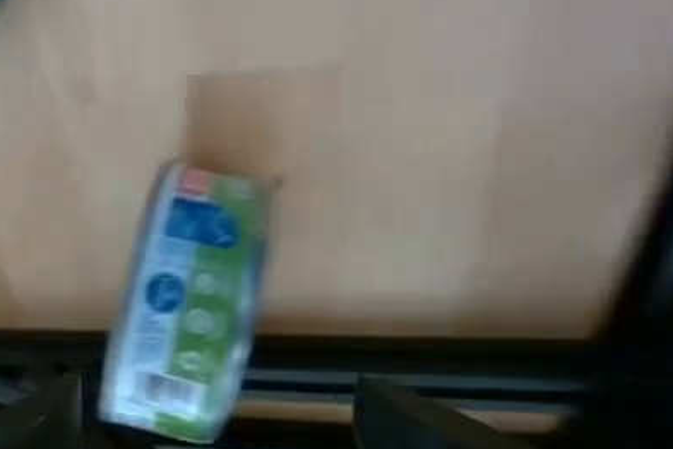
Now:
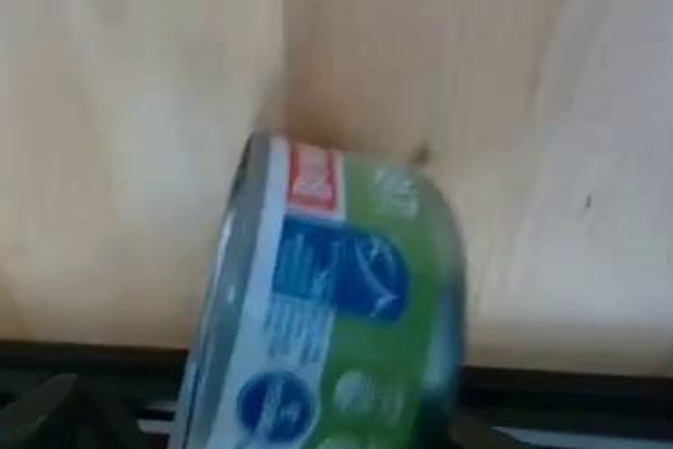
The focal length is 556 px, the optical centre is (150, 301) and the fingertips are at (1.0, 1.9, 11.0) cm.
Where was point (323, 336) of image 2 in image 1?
[190, 256]
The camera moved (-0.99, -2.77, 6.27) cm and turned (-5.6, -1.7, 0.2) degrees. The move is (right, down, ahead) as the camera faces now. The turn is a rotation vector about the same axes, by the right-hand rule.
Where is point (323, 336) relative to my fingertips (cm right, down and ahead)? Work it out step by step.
In image 1: (190, 256)
Lens distortion: small
Corrected for the turn = (190, 256) rotated by (5.6, 1.7, -0.2) degrees = (207, 200)
Parallax in y = 200 − 336 = -136 px
Pixels from centre = 200 − 301 = -101 px
Depth = (focal length × move down − pixels from centre × move ahead) / parallax = (556 × (-2.77) − (-101) × 6.27) / (-136) = (-1540.12 − (-633.27)) / (-136) = -906.85 / (-136) = 6.7 cm
Right of the camera = (x − centre x) × depth / focal length = (323 − 150) × 6.7 / 556 = 2.1 cm
Down from the camera = (y − centre y) × depth / focal length = (336 − 301) × 6.7 / 556 = 0.4 cm
Offset = (right, down, depth) − fingertips = (2.1, 0.4, 6.7) − (1.0, 1.9, 11.0) = (1.1, -1.5, -4.3) cm
Between the fingers? no
